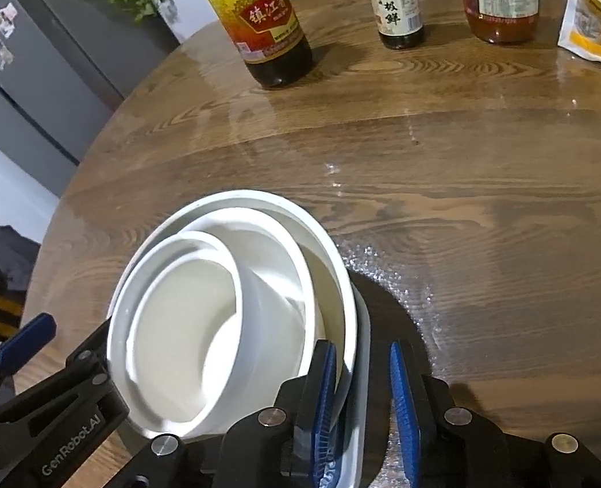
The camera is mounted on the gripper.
Could you work out the distance between point (131,74) and point (293,112)?
1. 54.7 centimetres 2. 223.6 centimetres 3. 110.6 centimetres
Answer: 3
Compute the depth of point (532,432) in camera coordinates.
1. 12.8 centimetres 2. 7.6 centimetres 3. 4.5 centimetres
Answer: 1
Need the farther of point (493,436) and point (115,405) from the camera.
1. point (115,405) 2. point (493,436)
Answer: 1
